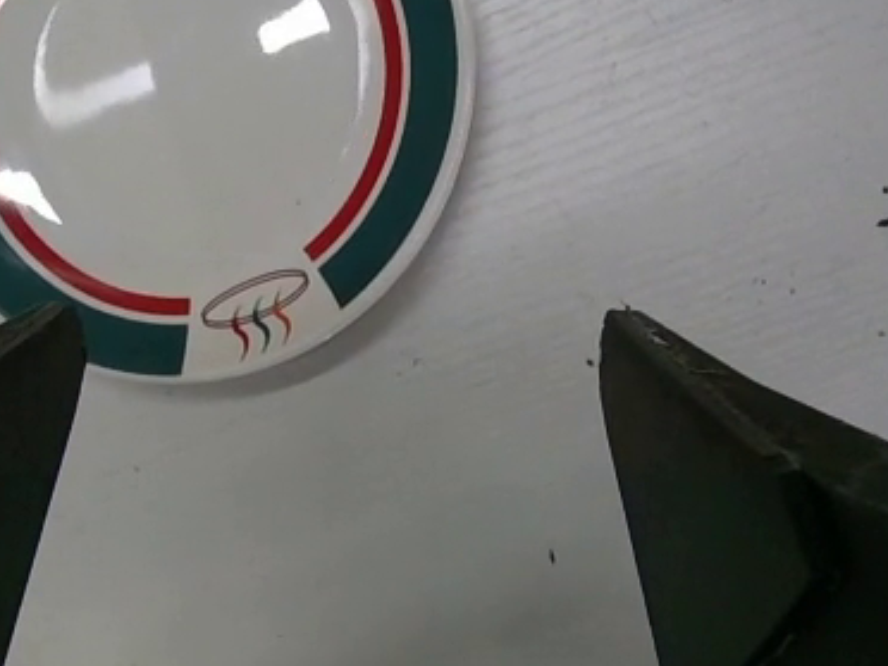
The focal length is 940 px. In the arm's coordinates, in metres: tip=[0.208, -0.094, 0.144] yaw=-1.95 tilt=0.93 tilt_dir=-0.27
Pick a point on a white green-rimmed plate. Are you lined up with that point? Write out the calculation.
White green-rimmed plate: at (187, 72)
Spot straight below the gripper: (418, 295)
Gap right in the picture ≈ -0.071 m
Gap up in the picture ≈ 0.070 m
Picture right, in the arm's axes = (cos(yaw), sin(yaw)) = (cos(-1.95), sin(-1.95)) = (-0.370, -0.929)
Picture up, in the arm's axes = (-sin(yaw), cos(yaw)) = (0.929, -0.370)
Move = gap right × picture right + gap up × picture up = -0.071 × (-0.370, -0.929) + 0.070 × (0.929, -0.370) = (0.091, 0.040) m
Target = tip + move = (0.208, -0.094) + (0.091, 0.040) = (0.299, -0.054) m
Distance to move = √(0.091² + 0.040²) = 0.099 m
Lined up (within 0.02 m)? 0.099 ≥ 0.02, so no
